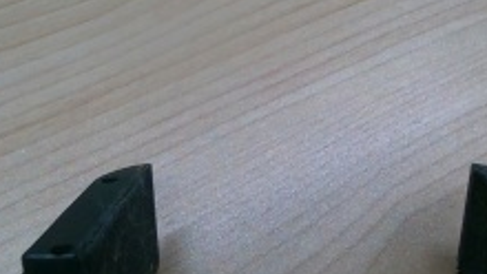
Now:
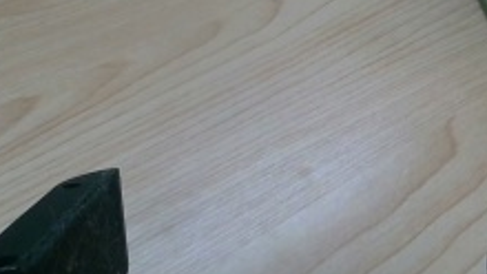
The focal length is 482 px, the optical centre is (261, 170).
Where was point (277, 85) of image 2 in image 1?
out of view
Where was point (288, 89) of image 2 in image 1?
out of view
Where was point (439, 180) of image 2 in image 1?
out of view
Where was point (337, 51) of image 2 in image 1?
out of view
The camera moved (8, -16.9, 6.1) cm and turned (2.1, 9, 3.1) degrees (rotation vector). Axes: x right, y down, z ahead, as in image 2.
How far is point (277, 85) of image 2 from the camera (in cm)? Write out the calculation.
Match in image 1: out of view, so can't triangulate
Estimated depth ≈ 19.8 cm
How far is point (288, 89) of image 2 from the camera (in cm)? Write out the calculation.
Match in image 1: out of view, so can't triangulate
Estimated depth ≈ 19.8 cm
